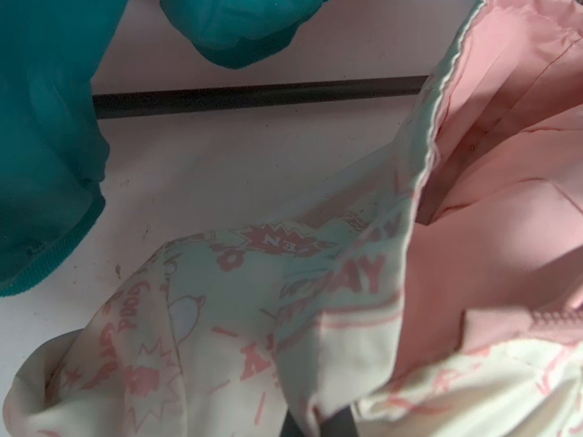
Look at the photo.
Question: Checking: how far is the spot at pixel (480, 81) from my camera right now?
A) 0.19 meters
B) 0.10 meters
Answer: A) 0.19 meters

Question: Tell me how far it is between the spot at pixel (545, 93) and the spot at pixel (314, 6).
A) 0.25 meters
B) 0.14 meters
Answer: B) 0.14 meters

Question: Depth reading at the spot at pixel (479, 14)?
A) 0.11 meters
B) 0.17 meters
C) 0.07 meters
Answer: B) 0.17 meters

Question: Estimate the distance from the camera to the spot at pixel (550, 37).
A) 0.18 meters
B) 0.08 meters
Answer: A) 0.18 meters

Question: Looking at this photo, what's the depth of the spot at pixel (573, 394)?
A) 0.09 meters
B) 0.18 meters
C) 0.13 meters
Answer: C) 0.13 meters

Question: Kindly provide the distance between the spot at pixel (550, 37) and the spot at pixel (11, 354).
A) 0.40 meters
B) 0.16 meters
C) 0.11 meters
D) 0.26 meters
Answer: A) 0.40 meters

Question: need distance the spot at pixel (480, 81) to the spot at pixel (573, 394)
A) 0.14 meters
B) 0.06 meters
Answer: A) 0.14 meters

Question: What is the distance between the camera and the spot at pixel (11, 354)?
A) 0.54 meters
B) 0.31 meters
C) 0.17 meters
D) 0.95 meters
Answer: B) 0.31 meters

